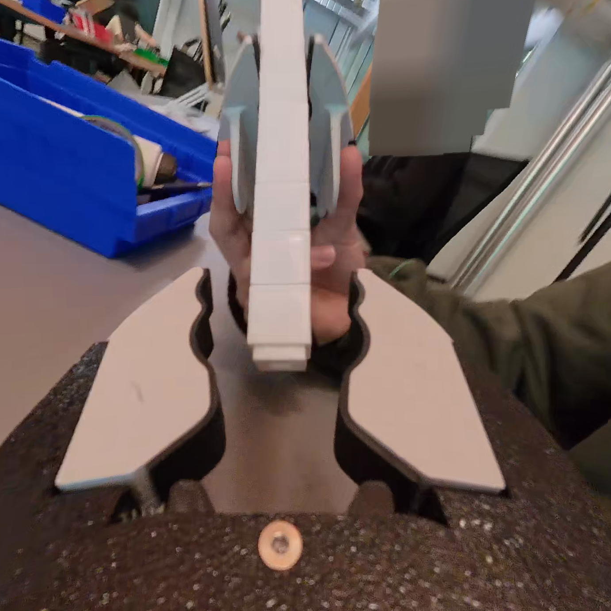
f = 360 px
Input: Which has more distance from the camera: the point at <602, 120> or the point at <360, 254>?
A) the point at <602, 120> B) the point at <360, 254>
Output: A
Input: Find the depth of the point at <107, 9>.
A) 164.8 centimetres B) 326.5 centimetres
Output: B
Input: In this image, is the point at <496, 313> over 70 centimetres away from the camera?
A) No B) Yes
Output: A
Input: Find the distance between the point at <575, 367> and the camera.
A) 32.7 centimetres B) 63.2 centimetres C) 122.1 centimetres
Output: A
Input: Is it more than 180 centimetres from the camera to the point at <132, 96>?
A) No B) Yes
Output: A
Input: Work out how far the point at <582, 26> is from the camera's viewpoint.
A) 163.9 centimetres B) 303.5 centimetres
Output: B
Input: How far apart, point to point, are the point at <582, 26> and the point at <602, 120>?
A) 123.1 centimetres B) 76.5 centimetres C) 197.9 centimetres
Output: B
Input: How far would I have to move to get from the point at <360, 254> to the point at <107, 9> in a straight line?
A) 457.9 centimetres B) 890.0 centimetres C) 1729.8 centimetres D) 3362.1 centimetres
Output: A
